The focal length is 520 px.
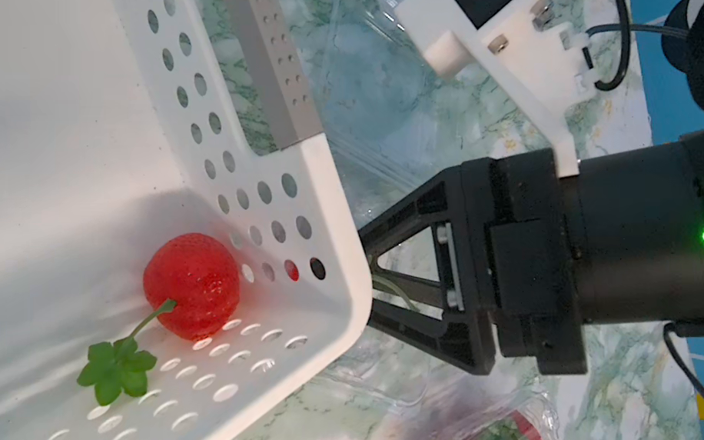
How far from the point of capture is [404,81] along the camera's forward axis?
12.91 inches

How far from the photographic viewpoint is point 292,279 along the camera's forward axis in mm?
202

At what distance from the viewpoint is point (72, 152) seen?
0.194 metres

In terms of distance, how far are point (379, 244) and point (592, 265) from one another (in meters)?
0.076

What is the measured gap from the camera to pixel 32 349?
0.178m

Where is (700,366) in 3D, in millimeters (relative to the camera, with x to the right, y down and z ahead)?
(370, 151, 620)

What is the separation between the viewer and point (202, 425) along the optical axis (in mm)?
153

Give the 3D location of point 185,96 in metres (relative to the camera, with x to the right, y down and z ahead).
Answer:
(-0.069, -0.047, 0.205)

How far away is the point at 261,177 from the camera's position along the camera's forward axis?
193mm

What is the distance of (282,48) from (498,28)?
77 mm

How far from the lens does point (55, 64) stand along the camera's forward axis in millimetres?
193

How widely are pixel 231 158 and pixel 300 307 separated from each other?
0.062 metres

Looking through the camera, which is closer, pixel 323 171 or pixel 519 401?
pixel 323 171

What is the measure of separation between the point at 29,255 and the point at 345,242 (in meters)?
0.120

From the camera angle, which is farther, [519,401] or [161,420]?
[519,401]

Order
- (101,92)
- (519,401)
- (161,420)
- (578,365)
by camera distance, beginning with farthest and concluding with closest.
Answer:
(519,401)
(101,92)
(578,365)
(161,420)

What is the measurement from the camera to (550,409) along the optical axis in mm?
396

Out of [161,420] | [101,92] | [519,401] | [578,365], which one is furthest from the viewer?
[519,401]

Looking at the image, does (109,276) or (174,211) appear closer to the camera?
(109,276)

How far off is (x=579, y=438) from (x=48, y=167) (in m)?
0.407

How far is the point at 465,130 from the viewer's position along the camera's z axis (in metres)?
0.361

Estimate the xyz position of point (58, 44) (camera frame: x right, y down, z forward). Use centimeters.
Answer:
(-11.8, -6.6, 19.4)

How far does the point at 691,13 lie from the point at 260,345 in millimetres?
590
